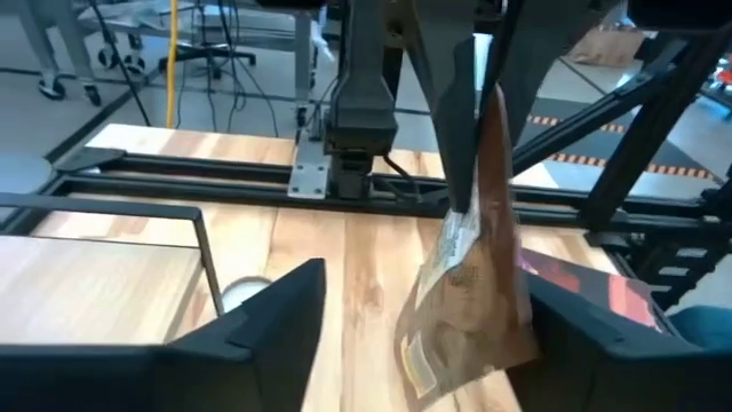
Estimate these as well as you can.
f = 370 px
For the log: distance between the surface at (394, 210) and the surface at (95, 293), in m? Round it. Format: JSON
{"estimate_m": 0.37}
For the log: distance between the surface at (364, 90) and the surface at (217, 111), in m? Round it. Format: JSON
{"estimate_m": 2.06}
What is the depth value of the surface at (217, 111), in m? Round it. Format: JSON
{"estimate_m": 2.21}
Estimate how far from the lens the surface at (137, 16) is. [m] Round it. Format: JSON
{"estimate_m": 1.94}
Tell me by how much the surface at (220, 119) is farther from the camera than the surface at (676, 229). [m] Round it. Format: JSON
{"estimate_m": 1.57}
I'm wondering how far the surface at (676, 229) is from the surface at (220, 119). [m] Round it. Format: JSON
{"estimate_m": 2.14}
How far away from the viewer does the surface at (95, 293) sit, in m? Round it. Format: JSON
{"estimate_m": 0.21}
